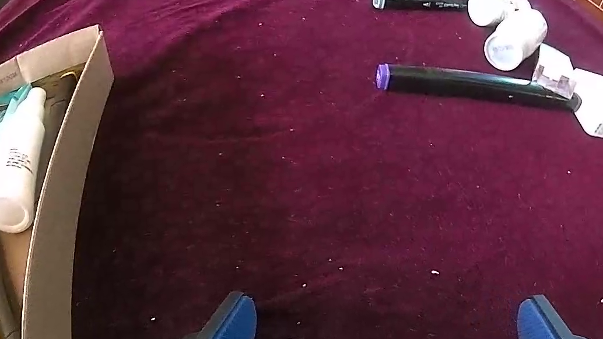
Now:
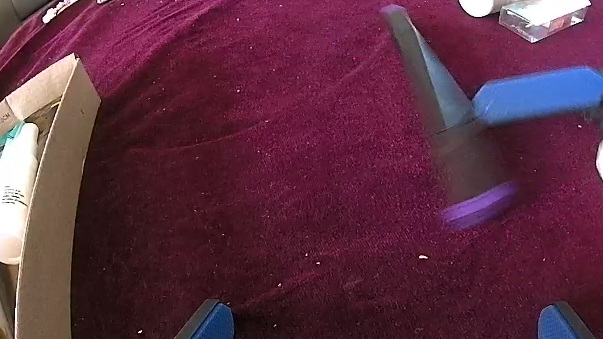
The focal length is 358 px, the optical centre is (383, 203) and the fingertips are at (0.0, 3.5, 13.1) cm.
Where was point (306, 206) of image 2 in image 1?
[331, 215]
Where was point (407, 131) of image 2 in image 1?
[424, 158]
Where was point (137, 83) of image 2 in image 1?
[156, 68]
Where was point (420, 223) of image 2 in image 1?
[433, 243]
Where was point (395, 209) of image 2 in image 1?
[411, 227]
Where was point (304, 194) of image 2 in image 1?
[329, 203]
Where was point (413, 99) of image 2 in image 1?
[429, 130]
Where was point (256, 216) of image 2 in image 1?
[282, 218]
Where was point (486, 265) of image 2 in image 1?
[488, 284]
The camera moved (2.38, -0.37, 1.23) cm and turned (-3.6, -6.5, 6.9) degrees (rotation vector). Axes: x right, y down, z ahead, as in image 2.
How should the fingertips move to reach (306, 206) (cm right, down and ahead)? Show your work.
Match in image 1: (331, 215)
Lens distortion: small
Without the rotation = (331, 215) rotated by (3.6, 6.5, -6.9) degrees = (372, 196)
Parallax in x = 372 − 306 = 66 px
Pixels from centre = 372 − 383 = -11 px
Depth = (focal length × move right − pixels from centre × move ahead) / parallax = (358 × 2.38 − (-11) × 1.23) / 66 = (852.04 − (-13.53)) / 66 = 865.57 / 66 = 13.1 cm
Right of the camera = (x − centre x) × depth / focal length = (306 − 383) × 13.1 / 358 = -2.8 cm
Down from the camera = (y − centre y) × depth / focal length = (206 − 203) × 13.1 / 358 = 0.1 cm
Offset = (right, down, depth) − fingertips = (-2.8, 0.1, 13.1) − (0.0, 3.5, 13.1) = (-2.8, -3.4, 0.0) cm
Between the fingers? no
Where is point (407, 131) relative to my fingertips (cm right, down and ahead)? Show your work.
Match in image 1: (424, 158)
Lens distortion: small
Without the rotation = (424, 158) rotated by (3.6, 6.5, -6.9) degrees = (459, 127)
Parallax in x = 459 − 407 = 52 px
Pixels from centre = 459 − 383 = 76 px
Depth = (focal length × move right − pixels from centre × move ahead) / parallax = (358 × 2.38 − 76 × 1.23) / 52 = (852.04 − 93.48) / 52 = 758.56 / 52 = 14.6 cm
Right of the camera = (x − centre x) × depth / focal length = (407 − 383) × 14.6 / 358 = 1.0 cm
Down from the camera = (y − centre y) × depth / focal length = (131 − 203) × 14.6 / 358 = -2.9 cm
Offset = (right, down, depth) − fingertips = (1.0, -2.9, 14.6) − (0.0, 3.5, 13.1) = (1.0, -6.4, 1.5) cm
Between the fingers? no
